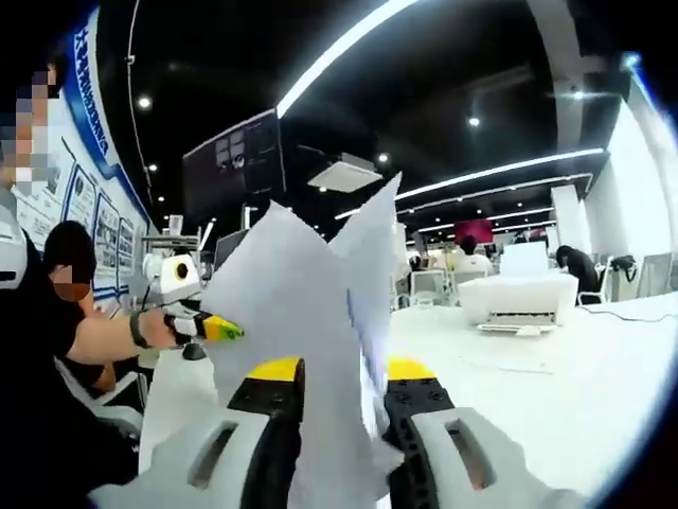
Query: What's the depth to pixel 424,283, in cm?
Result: approximately 273.1 cm
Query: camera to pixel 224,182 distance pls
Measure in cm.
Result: approximately 80.4 cm
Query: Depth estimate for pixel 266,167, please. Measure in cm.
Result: approximately 74.2 cm
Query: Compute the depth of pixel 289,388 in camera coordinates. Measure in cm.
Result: approximately 7.7 cm
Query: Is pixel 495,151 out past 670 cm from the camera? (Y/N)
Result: N
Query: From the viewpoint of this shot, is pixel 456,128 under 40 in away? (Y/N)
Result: N
